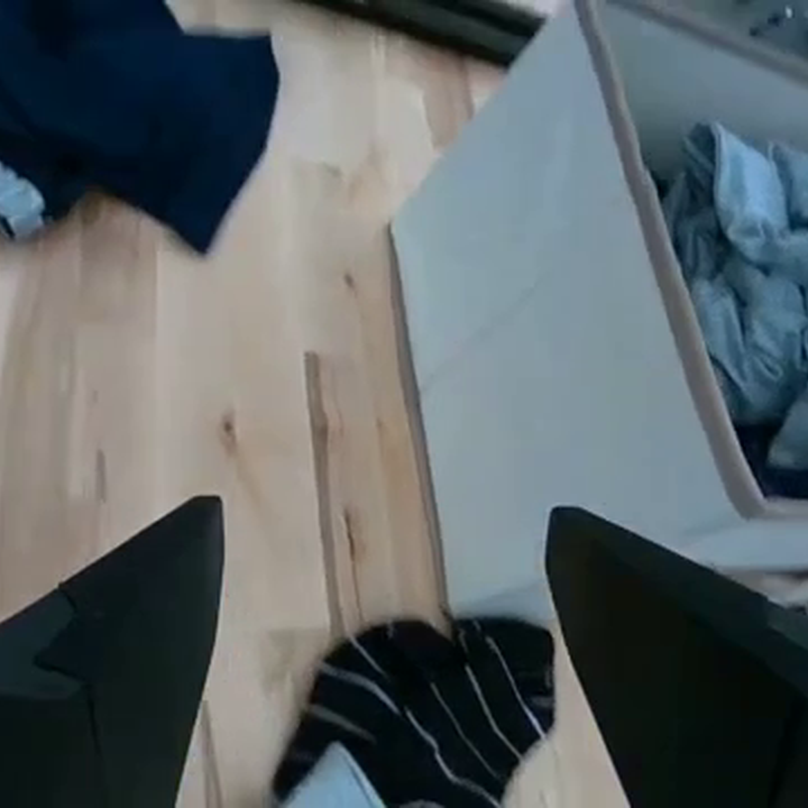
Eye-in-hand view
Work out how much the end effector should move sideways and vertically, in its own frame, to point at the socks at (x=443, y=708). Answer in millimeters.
right 51; down 216
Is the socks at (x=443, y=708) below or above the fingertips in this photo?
below
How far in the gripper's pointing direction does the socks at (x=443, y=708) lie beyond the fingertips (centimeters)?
20
